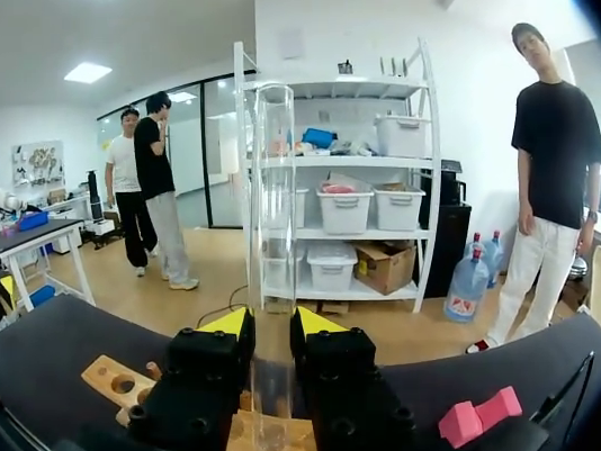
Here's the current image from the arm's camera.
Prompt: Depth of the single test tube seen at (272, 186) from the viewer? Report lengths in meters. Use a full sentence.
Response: Relative to the camera, the single test tube seen at (272, 186) sits at a depth of 0.090 m.

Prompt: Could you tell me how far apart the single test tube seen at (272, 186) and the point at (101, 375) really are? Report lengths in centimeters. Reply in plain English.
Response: Straight-line distance, the single test tube seen at (272, 186) to the point at (101, 375): 20.6 cm.

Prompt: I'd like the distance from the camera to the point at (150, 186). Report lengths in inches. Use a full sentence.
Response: The point at (150, 186) appears at a camera distance of 60.3 in.

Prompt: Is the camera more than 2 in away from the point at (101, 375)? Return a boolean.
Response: True

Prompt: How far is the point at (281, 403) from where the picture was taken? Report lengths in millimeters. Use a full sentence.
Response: Looking through the camera, the point at (281, 403) is about 89 mm away.

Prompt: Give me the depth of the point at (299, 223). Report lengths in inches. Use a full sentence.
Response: In camera coordinates, the point at (299, 223) has a depth of 55.1 in.

